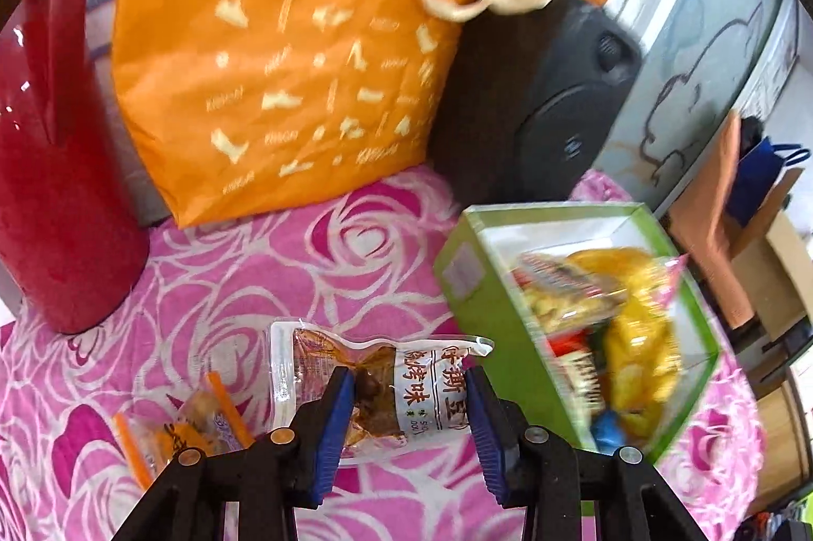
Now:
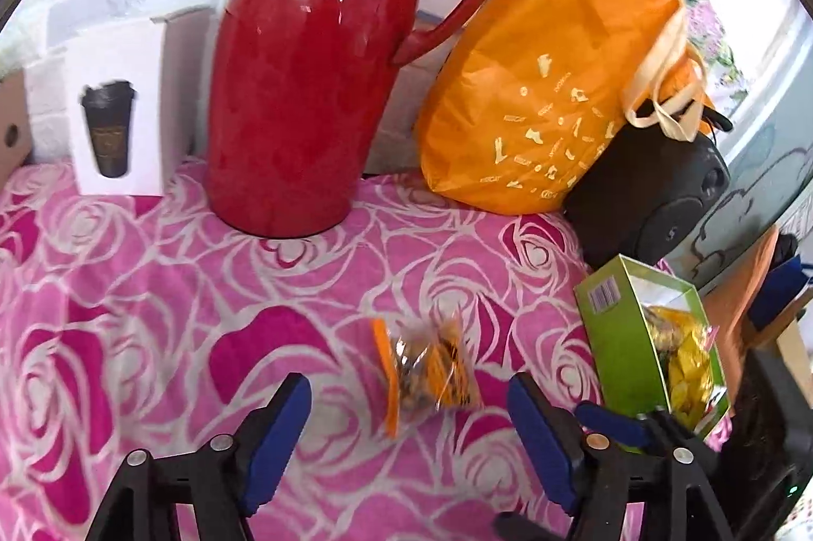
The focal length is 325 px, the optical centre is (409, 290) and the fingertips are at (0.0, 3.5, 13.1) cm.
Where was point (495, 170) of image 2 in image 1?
[240, 170]
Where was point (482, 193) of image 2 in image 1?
[248, 200]
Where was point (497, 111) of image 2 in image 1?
[191, 107]
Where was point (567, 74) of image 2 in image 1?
[286, 1]
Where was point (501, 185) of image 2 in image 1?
[267, 180]
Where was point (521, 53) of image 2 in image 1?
[182, 23]
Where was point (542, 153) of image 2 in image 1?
[312, 114]
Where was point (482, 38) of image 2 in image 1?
[118, 51]
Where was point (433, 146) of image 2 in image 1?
[154, 179]
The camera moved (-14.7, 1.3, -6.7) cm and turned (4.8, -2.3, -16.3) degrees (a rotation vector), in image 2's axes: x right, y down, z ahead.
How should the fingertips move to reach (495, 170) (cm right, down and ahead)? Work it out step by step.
In image 1: (240, 170)
Lens distortion: too large to triangulate
Estimated depth ≈ 25.3 cm
Right of the camera ≈ 7.2 cm
Down from the camera ≈ -10.0 cm
Offset = (right, down, depth) - fingertips = (7.2, -10.0, 25.3) - (0.0, 3.5, 13.1) = (7.2, -13.5, 12.2) cm
Between the fingers? no
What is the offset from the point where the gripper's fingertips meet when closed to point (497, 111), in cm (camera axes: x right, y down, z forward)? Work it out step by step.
In image 1: (191, 107)
Lens distortion: too large to triangulate
Estimated depth ≈ 20.7 cm
Right of the camera ≈ 6.5 cm
Down from the camera ≈ -13.1 cm
Offset = (right, down, depth) - fingertips = (6.5, -13.1, 20.7) - (0.0, 3.5, 13.1) = (6.5, -16.6, 7.6) cm
Between the fingers? no
